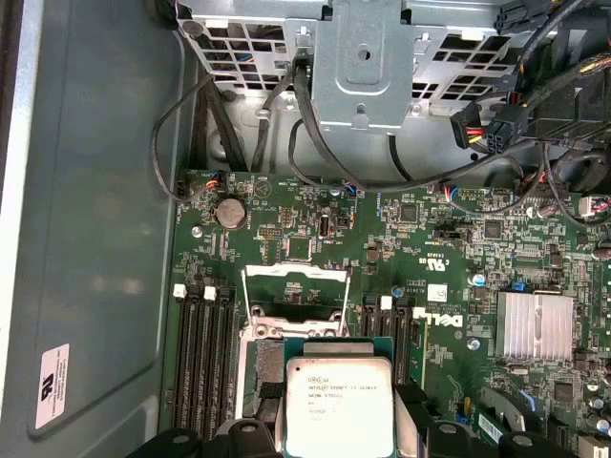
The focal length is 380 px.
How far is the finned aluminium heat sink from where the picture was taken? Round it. 10 inches
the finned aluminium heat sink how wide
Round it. 2 inches
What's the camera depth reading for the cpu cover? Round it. 10 inches
